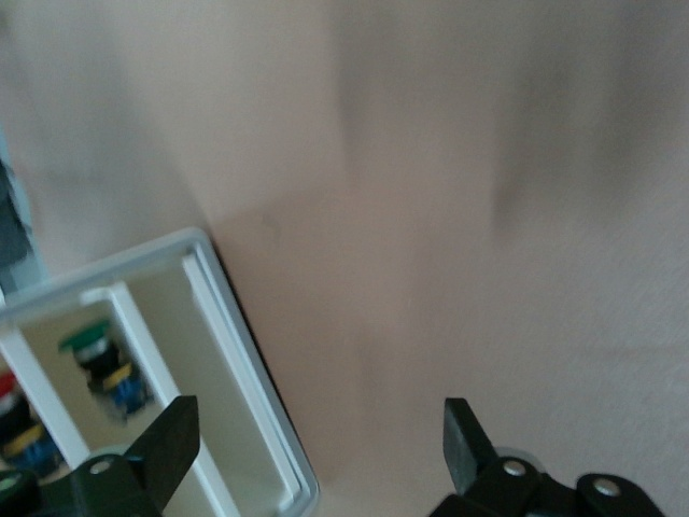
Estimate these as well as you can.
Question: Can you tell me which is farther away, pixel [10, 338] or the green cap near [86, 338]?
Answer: The green cap near [86, 338]

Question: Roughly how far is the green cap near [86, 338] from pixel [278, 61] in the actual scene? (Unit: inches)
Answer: 9.6 inches

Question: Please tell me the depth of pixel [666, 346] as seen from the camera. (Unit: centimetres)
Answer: 19.0 centimetres

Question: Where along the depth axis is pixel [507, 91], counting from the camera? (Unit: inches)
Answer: 7.5 inches

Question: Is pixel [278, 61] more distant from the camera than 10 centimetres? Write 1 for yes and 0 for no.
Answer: 1

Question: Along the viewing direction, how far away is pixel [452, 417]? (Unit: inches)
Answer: 5.3 inches

